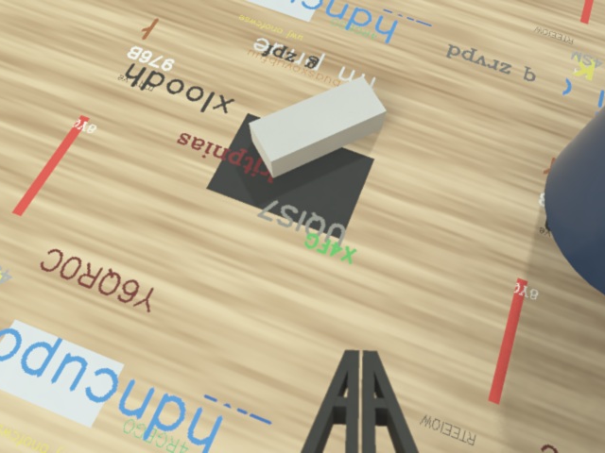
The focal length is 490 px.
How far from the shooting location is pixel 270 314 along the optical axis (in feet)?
0.632

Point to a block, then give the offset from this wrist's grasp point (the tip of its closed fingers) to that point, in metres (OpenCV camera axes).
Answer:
(317, 125), offset (-0.008, -0.075, 0.091)

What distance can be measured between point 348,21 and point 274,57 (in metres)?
0.044

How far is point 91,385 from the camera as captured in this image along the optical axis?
184 mm

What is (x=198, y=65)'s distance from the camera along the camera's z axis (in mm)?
238

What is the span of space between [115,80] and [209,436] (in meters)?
0.164

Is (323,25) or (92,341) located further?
(323,25)

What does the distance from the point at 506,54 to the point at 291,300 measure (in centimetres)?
16.6

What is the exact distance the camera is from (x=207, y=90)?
0.763ft

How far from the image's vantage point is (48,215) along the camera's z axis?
209 millimetres

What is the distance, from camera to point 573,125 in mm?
225

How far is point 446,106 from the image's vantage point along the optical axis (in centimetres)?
22.9

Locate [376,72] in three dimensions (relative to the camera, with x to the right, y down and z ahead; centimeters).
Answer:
(3.7, -7.6, 23.7)

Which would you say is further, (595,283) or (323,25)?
(323,25)

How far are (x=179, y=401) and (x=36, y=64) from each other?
170 mm

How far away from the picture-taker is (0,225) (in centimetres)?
20.8

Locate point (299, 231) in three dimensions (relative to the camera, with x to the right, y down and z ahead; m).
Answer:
(-0.001, 0.002, 0.206)
